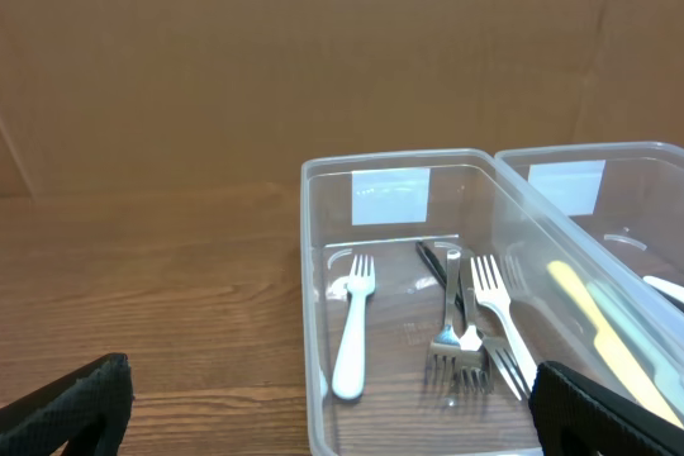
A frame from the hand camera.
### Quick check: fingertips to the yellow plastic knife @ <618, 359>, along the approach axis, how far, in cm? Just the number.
15.4

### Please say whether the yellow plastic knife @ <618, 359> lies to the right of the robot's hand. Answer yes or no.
Yes

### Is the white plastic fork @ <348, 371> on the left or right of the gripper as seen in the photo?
right

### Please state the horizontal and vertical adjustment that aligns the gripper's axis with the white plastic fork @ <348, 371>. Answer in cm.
right 1.1; down 14.8

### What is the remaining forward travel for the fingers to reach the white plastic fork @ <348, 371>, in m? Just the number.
0.149

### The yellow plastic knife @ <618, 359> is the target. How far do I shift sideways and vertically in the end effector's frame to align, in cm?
right 20.6; down 14.1

